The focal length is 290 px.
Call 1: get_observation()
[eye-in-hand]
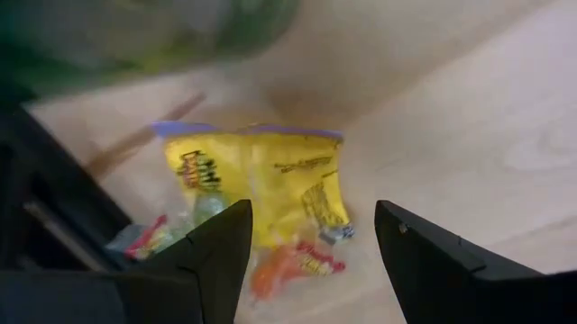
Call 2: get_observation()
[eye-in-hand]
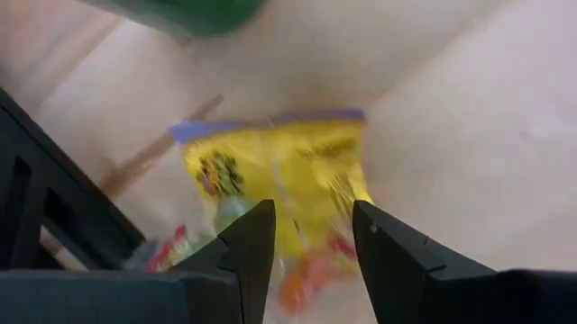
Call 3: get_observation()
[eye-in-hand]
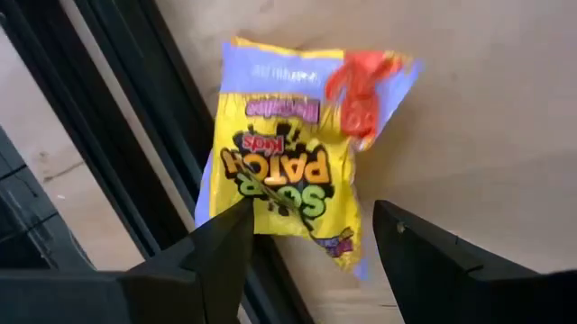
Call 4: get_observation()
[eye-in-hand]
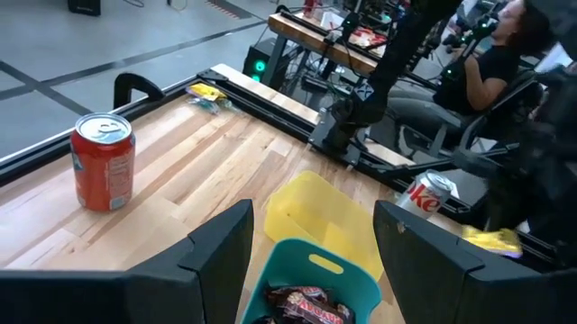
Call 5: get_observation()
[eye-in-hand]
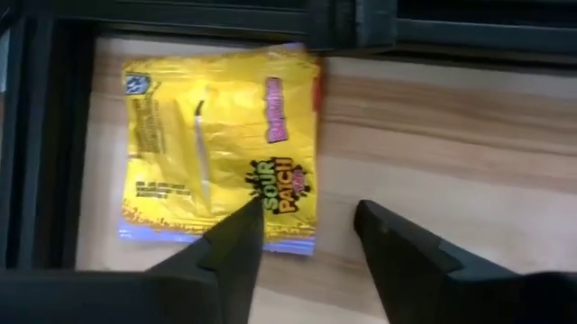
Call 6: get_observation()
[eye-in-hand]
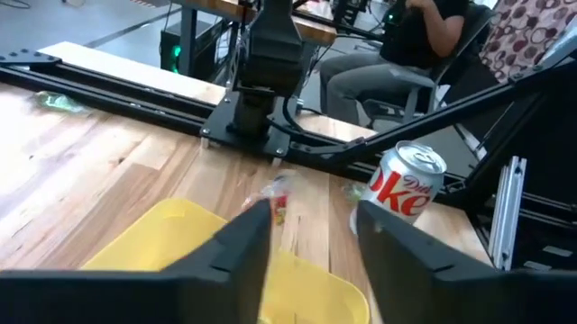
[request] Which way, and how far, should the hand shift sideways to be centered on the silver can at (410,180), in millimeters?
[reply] 107 millimeters right.
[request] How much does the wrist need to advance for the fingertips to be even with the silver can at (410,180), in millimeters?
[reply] Around 166 millimeters.
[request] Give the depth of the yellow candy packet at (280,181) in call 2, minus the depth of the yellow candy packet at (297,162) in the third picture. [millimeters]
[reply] 35 millimeters.
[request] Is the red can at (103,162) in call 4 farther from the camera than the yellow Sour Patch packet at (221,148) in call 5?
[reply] Yes.
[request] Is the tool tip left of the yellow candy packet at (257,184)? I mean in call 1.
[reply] No.
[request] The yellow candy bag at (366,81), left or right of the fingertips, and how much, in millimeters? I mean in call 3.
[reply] 11 millimeters right.
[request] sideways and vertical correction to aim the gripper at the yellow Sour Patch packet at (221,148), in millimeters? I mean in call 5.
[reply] 33 millimeters left; 28 millimeters up.
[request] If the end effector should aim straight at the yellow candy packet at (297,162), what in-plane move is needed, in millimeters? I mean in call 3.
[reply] 8 millimeters left; 26 millimeters up.
